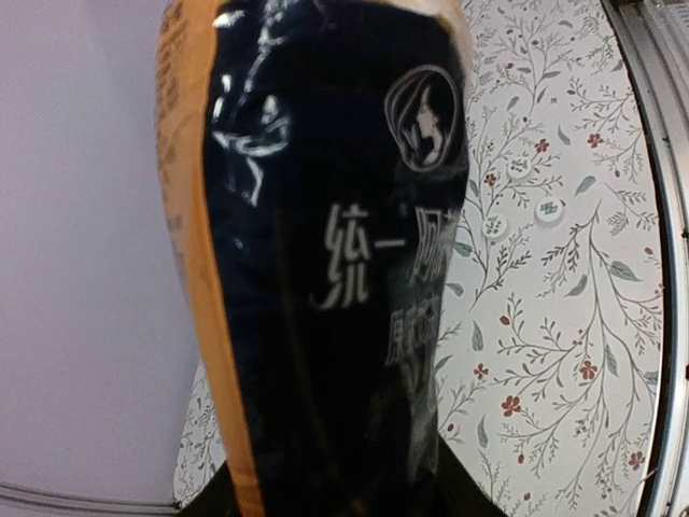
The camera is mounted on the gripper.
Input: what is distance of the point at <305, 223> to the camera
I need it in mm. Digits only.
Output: 45
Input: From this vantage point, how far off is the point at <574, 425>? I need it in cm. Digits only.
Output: 24.5
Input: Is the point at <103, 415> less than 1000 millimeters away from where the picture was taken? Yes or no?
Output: yes
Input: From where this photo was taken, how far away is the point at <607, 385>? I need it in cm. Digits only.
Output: 23.9
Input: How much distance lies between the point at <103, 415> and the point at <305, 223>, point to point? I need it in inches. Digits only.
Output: 27.8
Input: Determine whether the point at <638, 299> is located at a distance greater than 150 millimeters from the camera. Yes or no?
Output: yes
